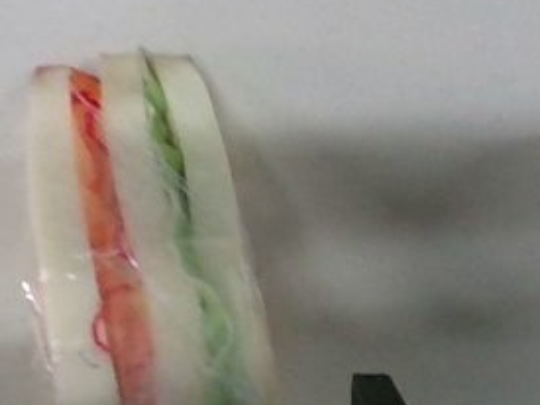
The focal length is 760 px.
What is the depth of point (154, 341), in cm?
15.1
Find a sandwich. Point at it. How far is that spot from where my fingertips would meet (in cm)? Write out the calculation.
Where the fingertips would meet: pixel (122, 354), depth ≈ 16.3 cm
Sandwich: pixel (156, 382), depth ≈ 14.9 cm
Ahead = object depth - fingertip depth = 14.9 - 16.3 = -1.4 cm
Right of the fingertips ≈ 0.8 cm
Down from the fingertips ≈ 0.1 cm
Distance = √(ahead² + right² + down²) = √((-1.4)² + 0.8² + 0.1²) = 1.6 cm
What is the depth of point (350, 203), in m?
0.221
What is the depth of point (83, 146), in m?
0.178
